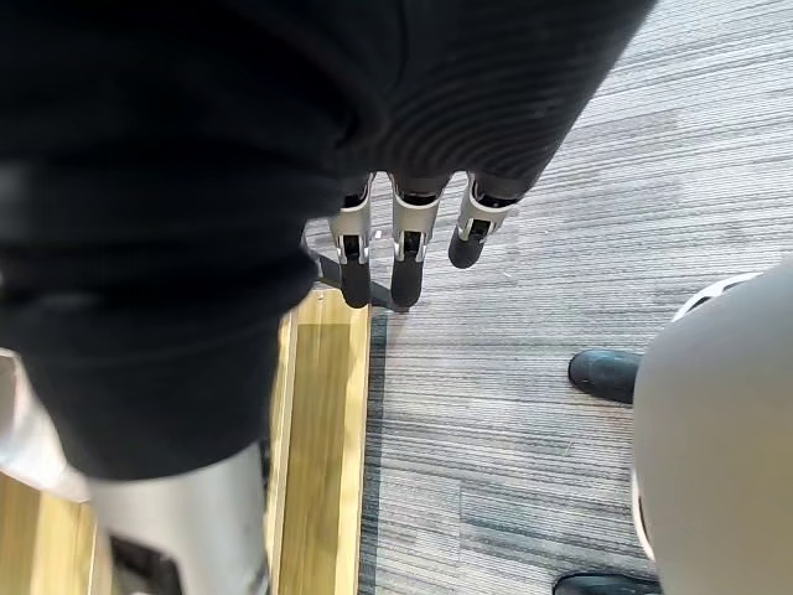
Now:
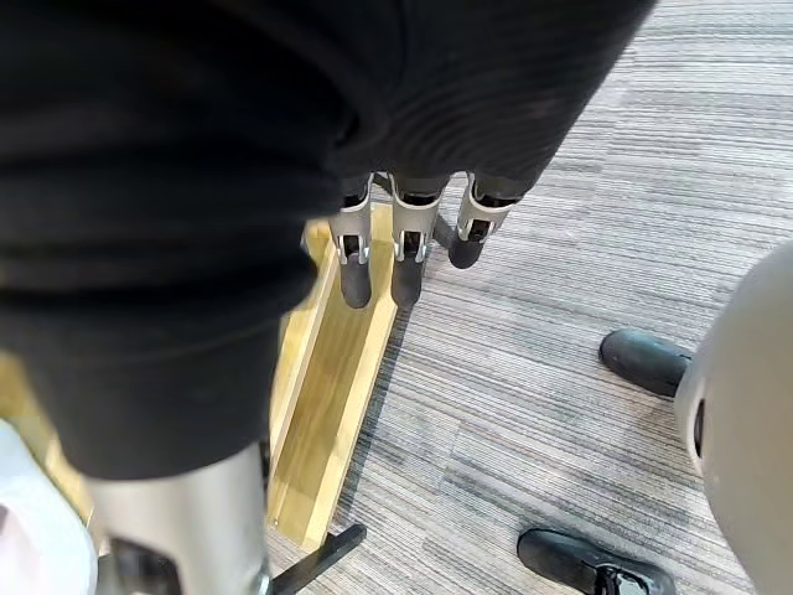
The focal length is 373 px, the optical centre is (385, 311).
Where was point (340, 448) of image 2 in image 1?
[345, 543]
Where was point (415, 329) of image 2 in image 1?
[392, 396]
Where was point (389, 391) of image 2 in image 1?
[382, 466]
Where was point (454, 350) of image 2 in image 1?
[434, 408]
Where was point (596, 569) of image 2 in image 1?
out of view
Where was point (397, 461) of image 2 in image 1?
[408, 541]
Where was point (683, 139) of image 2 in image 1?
[580, 169]
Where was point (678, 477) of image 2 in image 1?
hidden
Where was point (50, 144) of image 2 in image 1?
on the gripper
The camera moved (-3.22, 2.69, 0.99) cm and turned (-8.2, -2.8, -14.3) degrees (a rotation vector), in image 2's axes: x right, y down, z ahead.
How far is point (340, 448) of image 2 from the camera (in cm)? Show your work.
Same point in image 1: (345, 543)
Lens distortion: small
Without the rotation = (345, 543) rotated by (8.2, 2.8, 14.3) degrees = (320, 461)
Disparity in x = 320 - 340 = -20 px
Pixels from centre = 320 - 385 = -65 px
Depth = (focal length * move right - pixels from centre * move ahead) / disparity = (373 * (-3.22) - (-65) * 0.99) / (-20) = (-1201.06 - (-64.35)) / (-20) = -1136.71 / (-20) = 56.8 cm
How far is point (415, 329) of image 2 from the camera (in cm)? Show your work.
Same point in image 1: (392, 396)
Lens distortion: small
Without the rotation = (392, 396) rotated by (8.2, 2.8, 14.3) degrees = (396, 343)
Disparity in x = 396 - 415 = -19 px
Pixels from centre = 396 - 385 = 11 px
Depth = (focal length * move right - pixels from centre * move ahead) / disparity = (373 * (-3.22) - 11 * 0.99) / (-19) = (-1201.06 - 10.89) / (-19) = -1211.95 / (-19) = 63.8 cm
